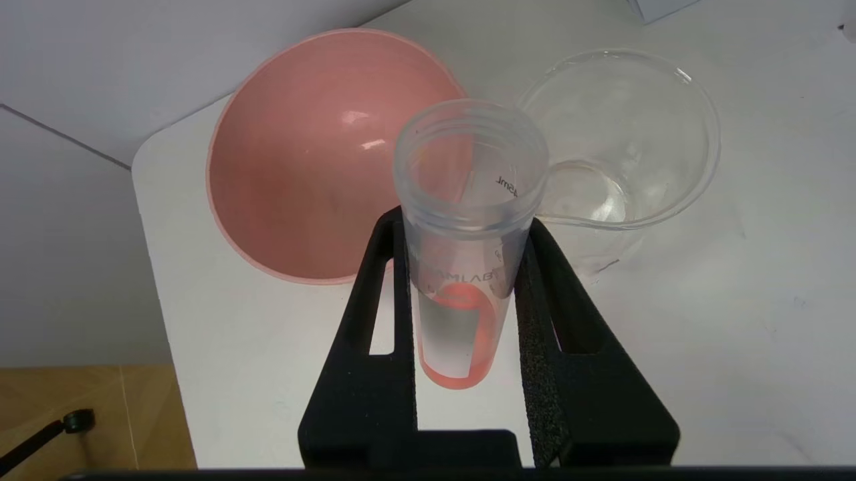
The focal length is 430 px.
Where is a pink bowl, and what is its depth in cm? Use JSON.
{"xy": [319, 111], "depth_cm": 28.7}
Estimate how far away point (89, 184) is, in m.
0.366
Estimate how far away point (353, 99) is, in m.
0.288
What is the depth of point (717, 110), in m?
0.273
